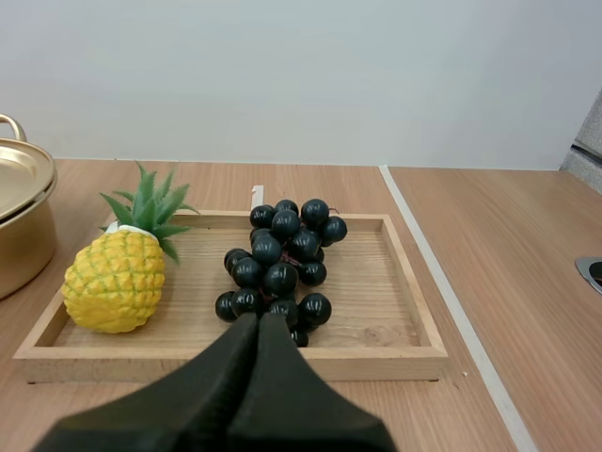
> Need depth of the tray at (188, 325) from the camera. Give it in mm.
The tray at (188, 325) sits about 255 mm away.
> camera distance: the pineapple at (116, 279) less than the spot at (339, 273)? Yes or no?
yes
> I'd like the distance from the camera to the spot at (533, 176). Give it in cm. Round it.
50 cm.
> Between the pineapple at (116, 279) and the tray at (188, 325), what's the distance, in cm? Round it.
Estimated: 6 cm.
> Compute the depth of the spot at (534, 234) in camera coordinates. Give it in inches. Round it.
About 15 in.
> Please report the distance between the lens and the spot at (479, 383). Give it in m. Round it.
It's about 0.24 m away.
